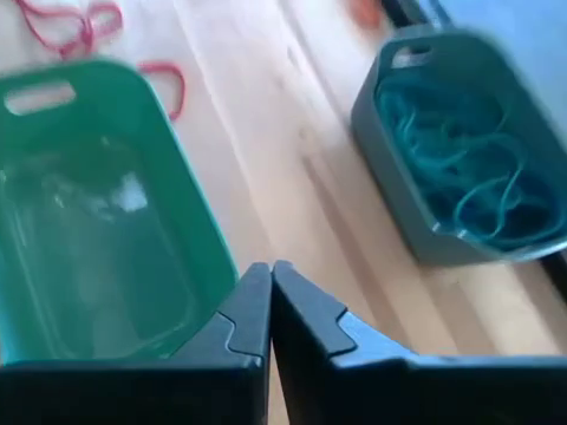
I'm curious how long the teal basket near (488, 194) is.
15.7 cm.
Would the teal basket near (488, 194) make it through a 4.6 cm-wide passage? Return a boolean.
False
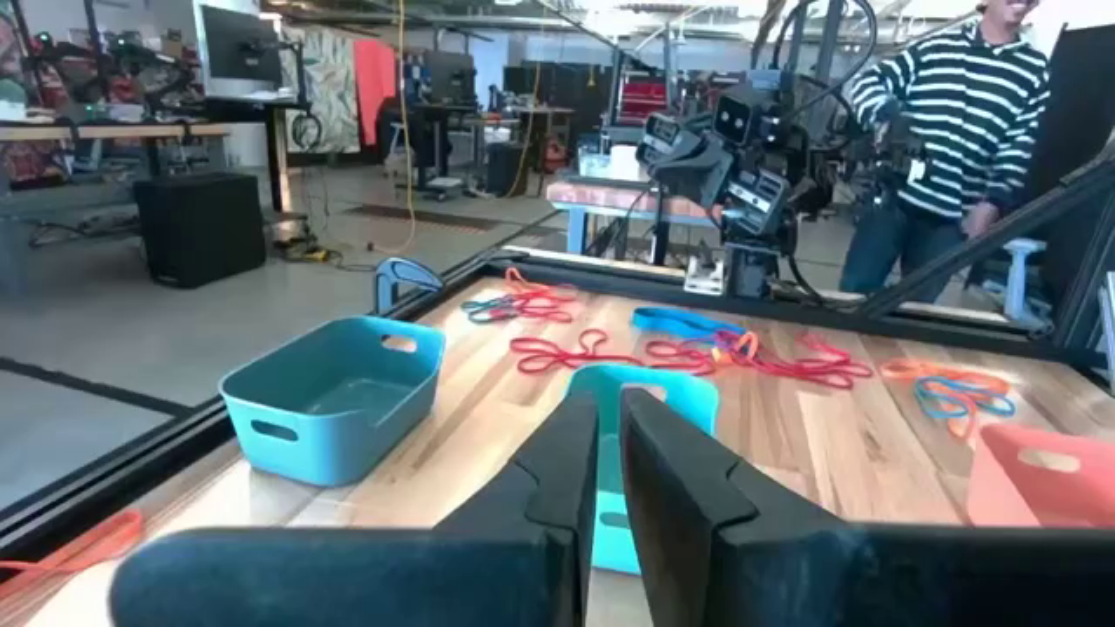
Would the blue basket near (326, 399) make it through a 30 cm-wide passage? Return a boolean.
True
